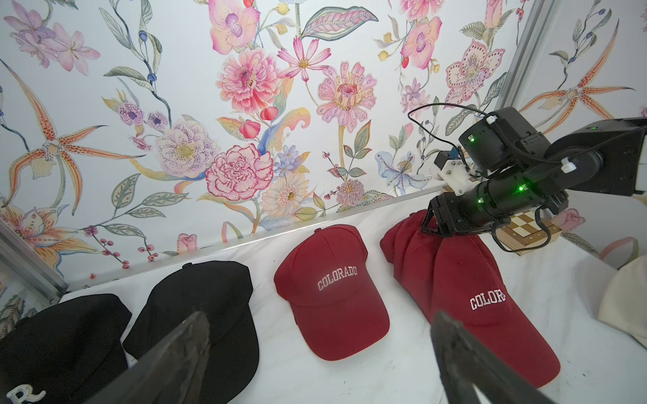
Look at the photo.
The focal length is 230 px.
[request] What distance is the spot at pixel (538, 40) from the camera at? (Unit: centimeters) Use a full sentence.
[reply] The spot at pixel (538, 40) appears at a camera distance of 56.7 centimeters.
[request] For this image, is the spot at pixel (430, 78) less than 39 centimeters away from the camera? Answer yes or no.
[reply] no
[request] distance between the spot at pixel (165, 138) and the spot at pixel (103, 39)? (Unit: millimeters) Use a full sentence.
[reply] Measured in 3D, the distance from the spot at pixel (165, 138) to the spot at pixel (103, 39) is 158 millimeters.
